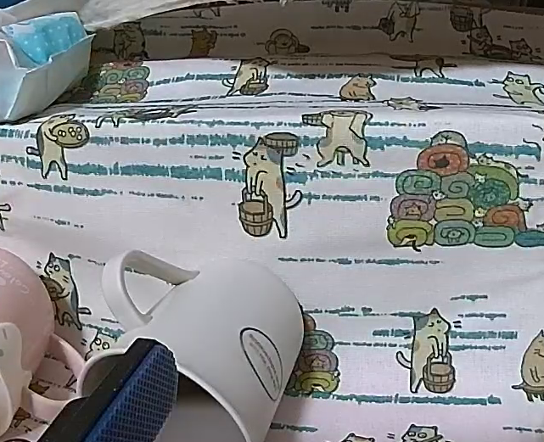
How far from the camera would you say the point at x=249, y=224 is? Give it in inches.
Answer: The photo places the point at x=249, y=224 at a depth of 11in.
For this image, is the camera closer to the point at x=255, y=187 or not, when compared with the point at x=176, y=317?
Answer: no
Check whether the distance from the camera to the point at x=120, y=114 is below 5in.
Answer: no
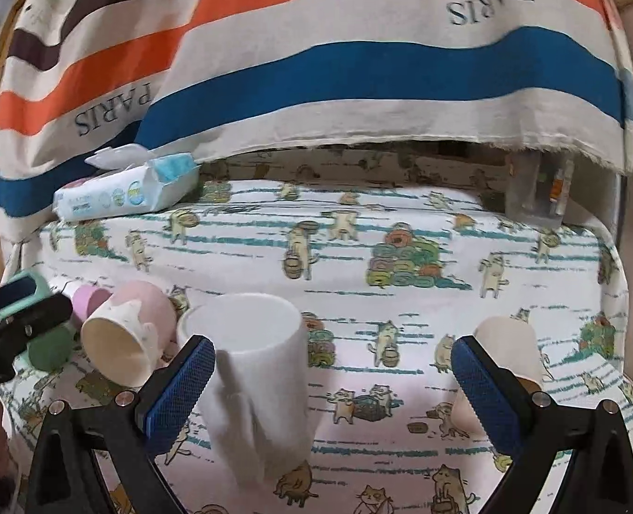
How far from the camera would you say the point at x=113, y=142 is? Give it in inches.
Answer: The photo places the point at x=113, y=142 at a depth of 13in.
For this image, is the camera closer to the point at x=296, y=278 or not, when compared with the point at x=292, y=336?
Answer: no
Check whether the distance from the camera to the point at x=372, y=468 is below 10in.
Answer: yes
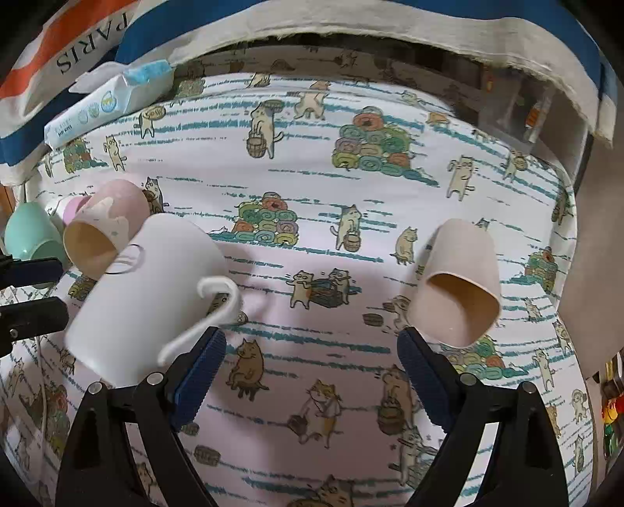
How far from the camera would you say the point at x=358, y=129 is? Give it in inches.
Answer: The photo places the point at x=358, y=129 at a depth of 7in.
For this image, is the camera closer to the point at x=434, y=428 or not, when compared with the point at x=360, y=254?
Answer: yes
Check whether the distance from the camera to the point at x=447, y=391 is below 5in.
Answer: yes
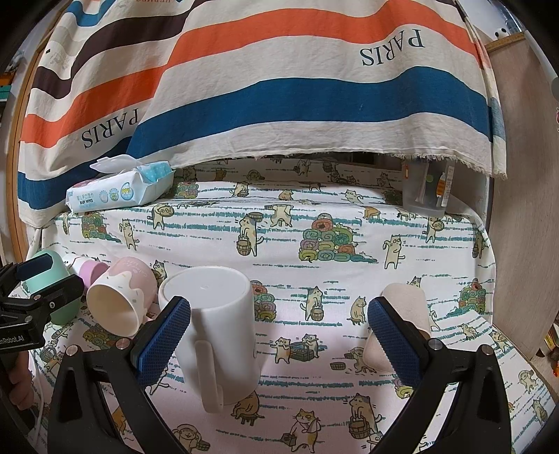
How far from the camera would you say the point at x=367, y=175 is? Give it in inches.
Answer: The photo places the point at x=367, y=175 at a depth of 15in.
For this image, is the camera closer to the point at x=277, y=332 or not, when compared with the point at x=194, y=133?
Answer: yes
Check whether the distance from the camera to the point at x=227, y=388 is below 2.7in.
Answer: no
